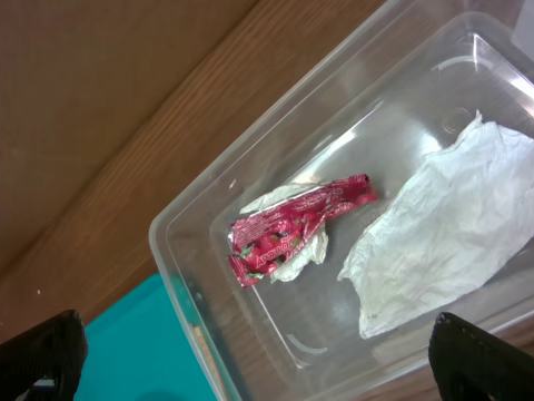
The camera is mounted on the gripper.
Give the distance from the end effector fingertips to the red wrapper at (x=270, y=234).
The red wrapper at (x=270, y=234) is 220 millimetres away.
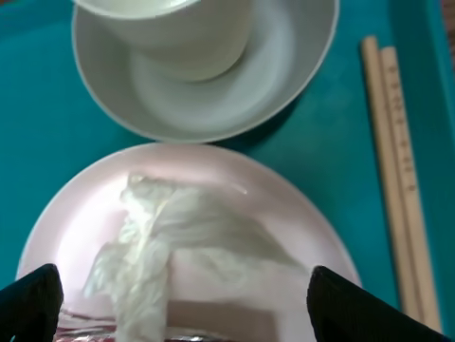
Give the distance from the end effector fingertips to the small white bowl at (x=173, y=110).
The small white bowl at (x=173, y=110) is 112 millimetres away.
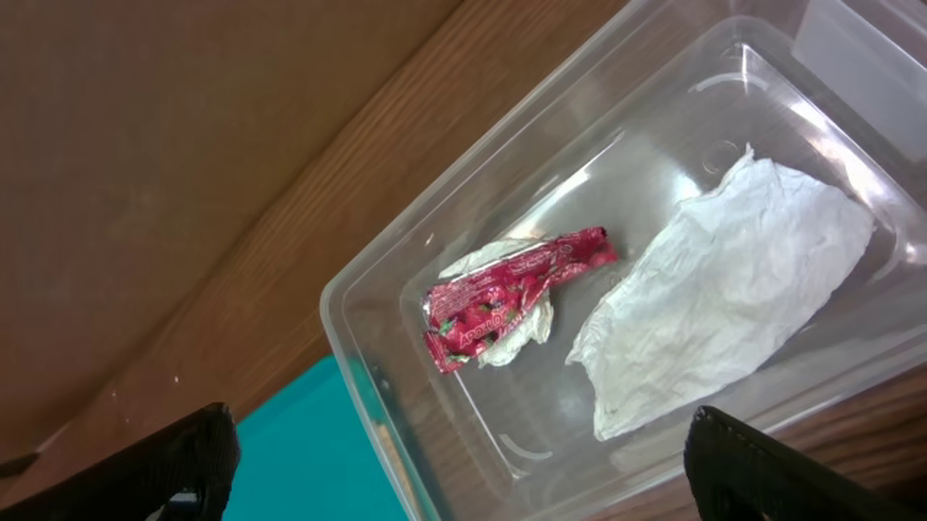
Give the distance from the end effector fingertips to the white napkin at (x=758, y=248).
The white napkin at (x=758, y=248) is 241 millimetres away.
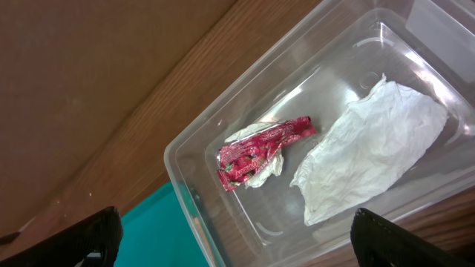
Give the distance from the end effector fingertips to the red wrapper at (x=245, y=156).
The red wrapper at (x=245, y=156) is 220 millimetres away.
